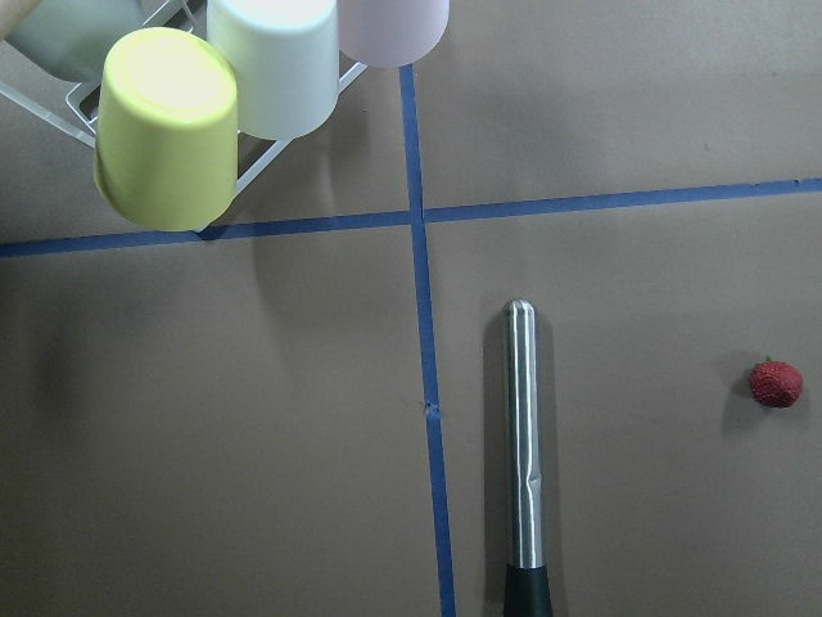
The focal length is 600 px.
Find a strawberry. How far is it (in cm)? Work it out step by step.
Pixel: (775, 382)
Endpoints: (775, 361), (775, 406)
Span in the image = 406 - 361 = 45 px
Real span ≈ 2.9 cm
Distance from the camera = focal length × real span / span in the image = 600 × 2.9 / 45 = 38.7 cm
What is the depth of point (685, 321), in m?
0.41
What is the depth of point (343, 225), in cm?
41.6
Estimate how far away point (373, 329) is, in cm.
41.2
